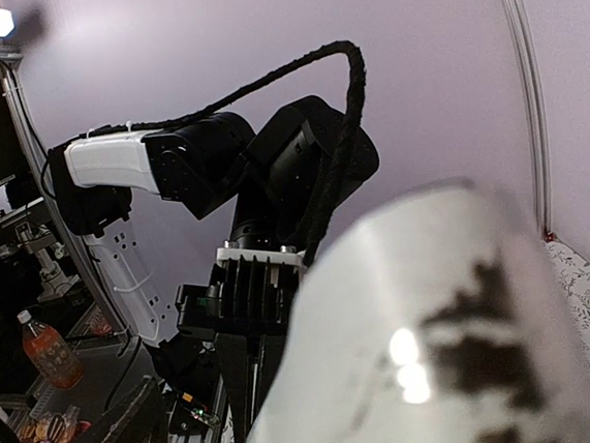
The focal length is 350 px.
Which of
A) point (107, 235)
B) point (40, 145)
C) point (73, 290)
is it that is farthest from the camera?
point (73, 290)

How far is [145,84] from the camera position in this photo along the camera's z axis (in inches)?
22.59

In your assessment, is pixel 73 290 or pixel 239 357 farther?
pixel 73 290

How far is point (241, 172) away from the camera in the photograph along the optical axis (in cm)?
24.6

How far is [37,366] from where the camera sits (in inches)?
23.67

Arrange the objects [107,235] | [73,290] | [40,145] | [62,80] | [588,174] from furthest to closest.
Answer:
[73,290], [40,145], [62,80], [588,174], [107,235]

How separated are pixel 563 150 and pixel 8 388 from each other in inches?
125.93

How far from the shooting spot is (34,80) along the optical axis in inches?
21.82

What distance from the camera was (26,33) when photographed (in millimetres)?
515

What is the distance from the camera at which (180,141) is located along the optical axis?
0.793ft

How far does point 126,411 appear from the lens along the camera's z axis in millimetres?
71

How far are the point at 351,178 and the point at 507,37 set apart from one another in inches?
24.11

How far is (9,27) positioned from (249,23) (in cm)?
47.6

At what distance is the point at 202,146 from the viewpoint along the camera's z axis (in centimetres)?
24.4

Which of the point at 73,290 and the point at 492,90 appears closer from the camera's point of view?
the point at 492,90

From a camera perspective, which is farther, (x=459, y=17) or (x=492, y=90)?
(x=492, y=90)

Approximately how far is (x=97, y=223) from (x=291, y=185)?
1.029 ft

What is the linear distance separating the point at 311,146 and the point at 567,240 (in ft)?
2.307

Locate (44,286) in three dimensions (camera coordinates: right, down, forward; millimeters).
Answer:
(-963, 256, 1109)

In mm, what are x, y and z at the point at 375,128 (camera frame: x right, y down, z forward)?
(146, -166, 611)

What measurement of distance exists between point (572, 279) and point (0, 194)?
4.207 metres

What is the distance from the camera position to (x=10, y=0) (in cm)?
48.0

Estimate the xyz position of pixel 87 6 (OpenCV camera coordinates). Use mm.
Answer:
(-398, -413, 508)
